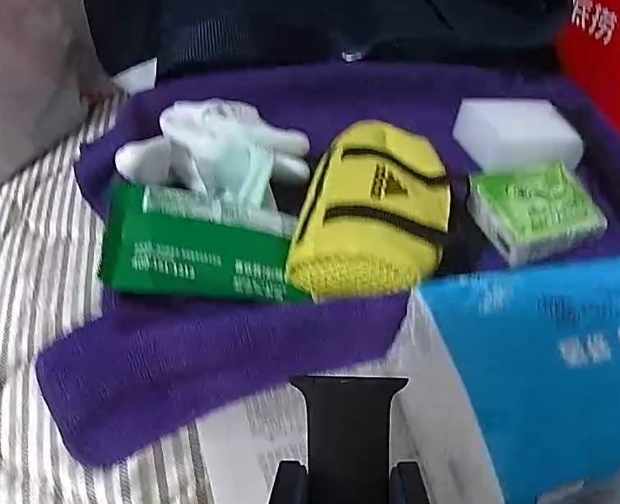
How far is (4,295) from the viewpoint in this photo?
245mm

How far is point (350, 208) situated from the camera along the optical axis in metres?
0.220

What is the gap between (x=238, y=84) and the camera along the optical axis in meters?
0.321

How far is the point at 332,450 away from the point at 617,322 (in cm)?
11.9

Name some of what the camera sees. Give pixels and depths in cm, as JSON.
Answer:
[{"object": "black strap", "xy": [351, 436], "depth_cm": 11.5}, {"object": "small green tissue pack", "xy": [536, 210], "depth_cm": 24.6}, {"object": "yellow pouch", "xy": [372, 222], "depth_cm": 21.3}, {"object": "white sponge", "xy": [515, 131], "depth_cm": 29.1}, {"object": "purple towel", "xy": [224, 353], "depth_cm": 18.5}, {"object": "blue tissue pack", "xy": [585, 370], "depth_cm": 14.6}]

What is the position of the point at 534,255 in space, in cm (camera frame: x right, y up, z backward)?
(11.7, 0.1, -24.9)

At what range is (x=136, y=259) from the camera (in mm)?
200

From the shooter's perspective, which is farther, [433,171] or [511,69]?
[511,69]

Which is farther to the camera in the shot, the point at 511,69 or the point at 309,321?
the point at 511,69

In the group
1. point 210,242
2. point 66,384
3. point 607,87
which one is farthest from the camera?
point 607,87

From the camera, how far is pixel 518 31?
12.59 inches

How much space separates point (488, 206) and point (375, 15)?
0.660 feet

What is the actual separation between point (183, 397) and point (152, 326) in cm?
3.3

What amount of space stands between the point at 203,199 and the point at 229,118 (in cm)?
6.6

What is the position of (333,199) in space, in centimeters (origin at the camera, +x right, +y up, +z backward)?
(1.0, 2.4, -22.8)

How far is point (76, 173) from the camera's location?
0.251 m

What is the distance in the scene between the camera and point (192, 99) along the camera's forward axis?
314 mm

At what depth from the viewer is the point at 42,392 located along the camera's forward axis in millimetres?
173
